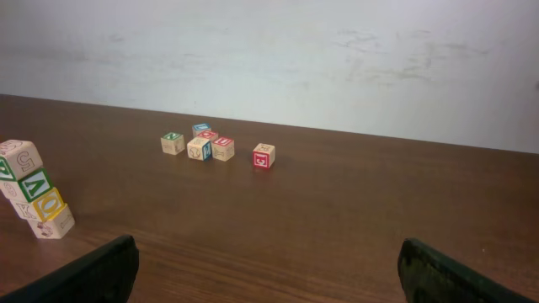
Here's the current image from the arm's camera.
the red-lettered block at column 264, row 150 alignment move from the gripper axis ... left: 1 centimeter, then down: 12 centimeters
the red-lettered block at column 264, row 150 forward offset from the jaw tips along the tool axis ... 36 centimeters
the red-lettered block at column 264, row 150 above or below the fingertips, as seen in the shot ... above
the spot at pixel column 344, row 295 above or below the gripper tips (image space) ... below
